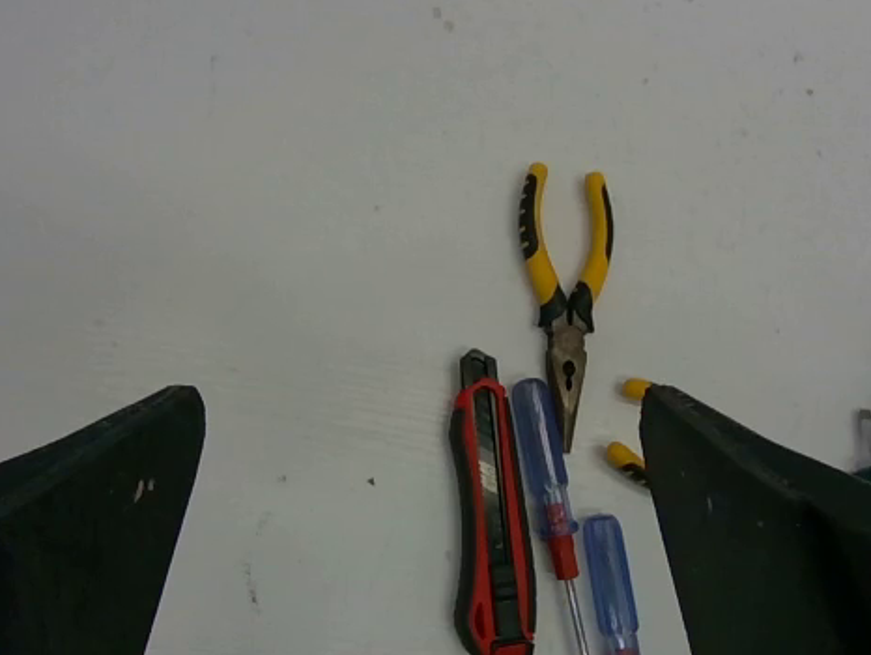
Counting everything to the gripper's right as seen by the camera, is the pliers at (565, 315) one of the things counted? yes
If you scatter-plot the objects' pixel coordinates on matplotlib's default y-up axes without inverting them, which of the screwdriver at (541, 446) or the pliers at (565, 315) is plotted lower? the pliers
